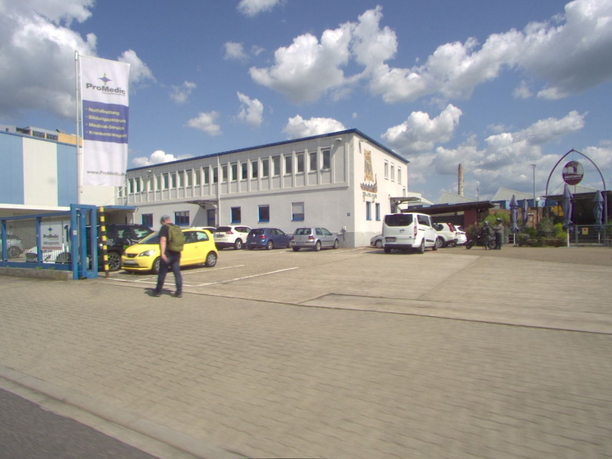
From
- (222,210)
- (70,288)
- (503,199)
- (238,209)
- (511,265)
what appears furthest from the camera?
(503,199)

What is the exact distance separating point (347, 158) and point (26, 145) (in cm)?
3024

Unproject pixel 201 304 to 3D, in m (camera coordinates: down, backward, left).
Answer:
(1.38, -7.06, 2.01)

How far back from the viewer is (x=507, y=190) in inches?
2554

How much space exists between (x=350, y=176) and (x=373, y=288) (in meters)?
17.9

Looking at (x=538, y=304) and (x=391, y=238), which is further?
(x=391, y=238)

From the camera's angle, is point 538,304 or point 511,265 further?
point 511,265

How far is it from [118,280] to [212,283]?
10.0 ft

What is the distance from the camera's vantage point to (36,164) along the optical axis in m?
34.6

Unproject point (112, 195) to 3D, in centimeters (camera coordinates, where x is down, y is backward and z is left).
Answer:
(-369, -4130, 2189)

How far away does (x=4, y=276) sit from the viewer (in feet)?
39.1

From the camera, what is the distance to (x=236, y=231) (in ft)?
83.7

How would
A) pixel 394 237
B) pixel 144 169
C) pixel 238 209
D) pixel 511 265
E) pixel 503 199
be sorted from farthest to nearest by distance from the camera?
pixel 503 199 → pixel 144 169 → pixel 238 209 → pixel 394 237 → pixel 511 265

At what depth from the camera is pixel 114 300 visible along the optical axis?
24.9ft

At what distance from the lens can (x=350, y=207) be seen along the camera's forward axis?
85.4ft

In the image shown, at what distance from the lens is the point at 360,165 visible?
87.8ft

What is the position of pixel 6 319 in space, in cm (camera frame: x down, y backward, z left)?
(154, -638, 537)

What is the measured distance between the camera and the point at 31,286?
376 inches

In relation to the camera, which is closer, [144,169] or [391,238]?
[391,238]

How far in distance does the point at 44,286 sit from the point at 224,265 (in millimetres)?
6579

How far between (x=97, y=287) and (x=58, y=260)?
337 centimetres

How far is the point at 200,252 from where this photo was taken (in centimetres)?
1368

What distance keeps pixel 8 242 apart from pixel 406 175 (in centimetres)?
3240
